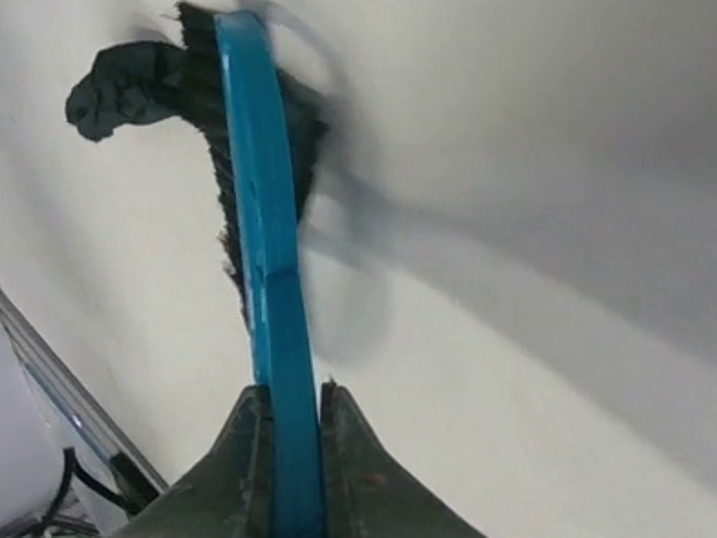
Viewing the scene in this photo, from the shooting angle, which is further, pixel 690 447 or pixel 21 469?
pixel 21 469

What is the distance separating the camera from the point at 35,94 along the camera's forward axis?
0.33m

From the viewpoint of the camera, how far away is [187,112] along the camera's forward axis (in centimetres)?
20.9

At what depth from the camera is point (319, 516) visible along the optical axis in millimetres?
98

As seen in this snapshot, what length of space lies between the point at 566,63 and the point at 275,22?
7.7 centimetres

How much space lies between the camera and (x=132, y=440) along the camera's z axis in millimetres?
487

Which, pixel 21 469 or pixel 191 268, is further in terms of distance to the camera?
pixel 21 469

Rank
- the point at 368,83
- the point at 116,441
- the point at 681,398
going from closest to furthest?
the point at 681,398
the point at 368,83
the point at 116,441

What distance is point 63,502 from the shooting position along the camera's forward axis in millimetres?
820

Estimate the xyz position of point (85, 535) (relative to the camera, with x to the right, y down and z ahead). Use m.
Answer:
(-0.287, 0.279, 0.797)

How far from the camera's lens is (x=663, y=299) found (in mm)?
134

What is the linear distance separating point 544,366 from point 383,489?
0.08 metres

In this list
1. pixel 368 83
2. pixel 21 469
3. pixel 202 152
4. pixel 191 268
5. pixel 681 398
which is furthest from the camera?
pixel 21 469

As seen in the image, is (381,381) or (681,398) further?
(381,381)

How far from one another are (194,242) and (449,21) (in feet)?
0.50

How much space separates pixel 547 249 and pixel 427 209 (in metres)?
0.03

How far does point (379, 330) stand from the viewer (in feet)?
0.68

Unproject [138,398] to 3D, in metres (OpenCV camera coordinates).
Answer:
(-0.123, 0.072, 0.429)

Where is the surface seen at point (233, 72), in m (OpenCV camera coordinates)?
(-0.025, -0.039, 0.157)

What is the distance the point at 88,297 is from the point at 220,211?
19.8 cm

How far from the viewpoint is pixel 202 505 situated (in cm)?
8.4

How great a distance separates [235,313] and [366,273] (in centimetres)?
8.9

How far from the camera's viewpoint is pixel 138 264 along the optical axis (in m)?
0.33
